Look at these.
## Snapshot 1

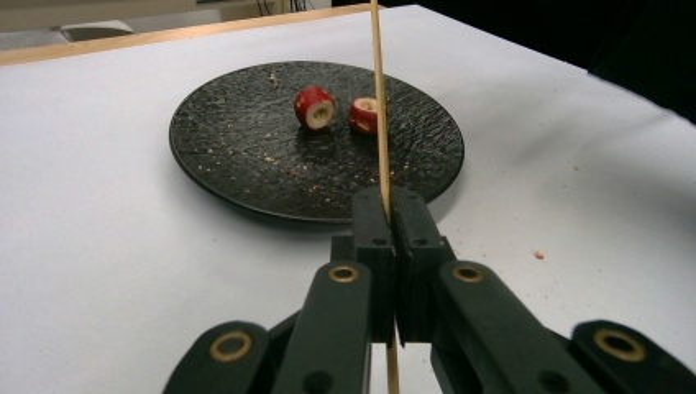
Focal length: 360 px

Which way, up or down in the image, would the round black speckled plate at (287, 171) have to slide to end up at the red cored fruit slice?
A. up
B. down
A
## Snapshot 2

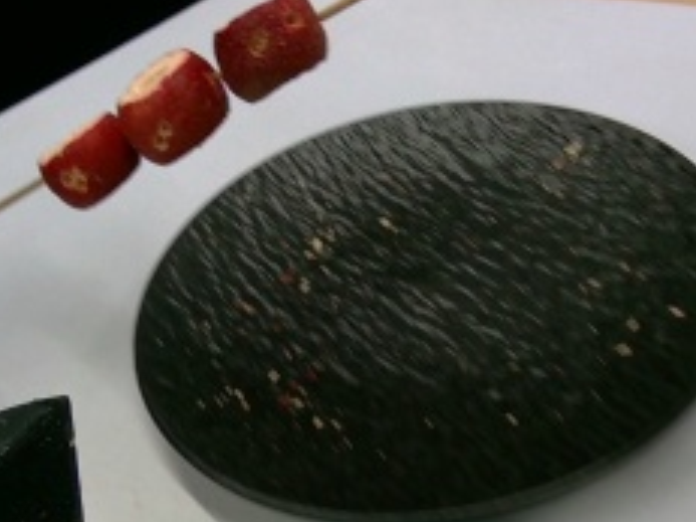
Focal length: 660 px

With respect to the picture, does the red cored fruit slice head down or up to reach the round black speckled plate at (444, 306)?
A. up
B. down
B
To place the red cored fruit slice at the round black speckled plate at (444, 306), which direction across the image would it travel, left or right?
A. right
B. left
A
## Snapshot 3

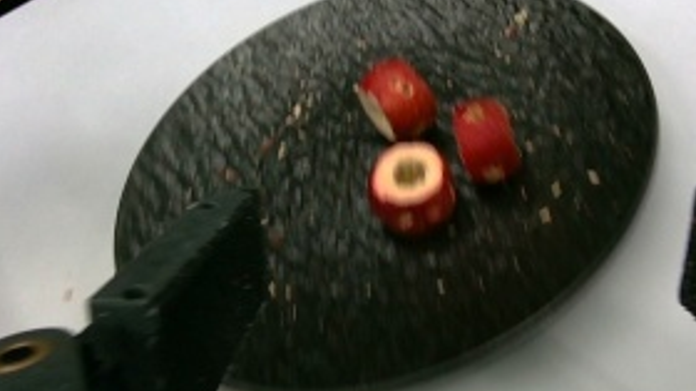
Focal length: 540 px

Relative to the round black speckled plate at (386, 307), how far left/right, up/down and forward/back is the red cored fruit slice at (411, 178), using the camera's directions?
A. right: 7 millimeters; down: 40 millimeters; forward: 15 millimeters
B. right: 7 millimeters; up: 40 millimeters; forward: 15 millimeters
B
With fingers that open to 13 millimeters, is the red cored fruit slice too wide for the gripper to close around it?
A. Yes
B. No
A
